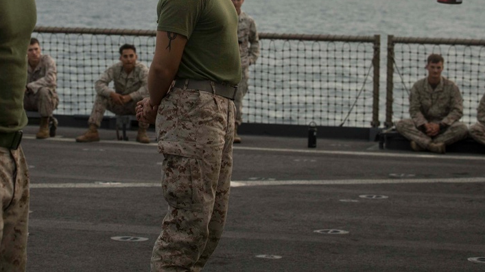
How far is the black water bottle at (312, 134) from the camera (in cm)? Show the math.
Endpoints: (312, 123), (312, 148)
True size ≈ 29.3 cm
Size in the image = 148 - 123 = 25 px
Focal length ≈ 940 px
Depth = focal length × true size / size in the image = 940 × 29.3 / 25 = 1101.7 cm
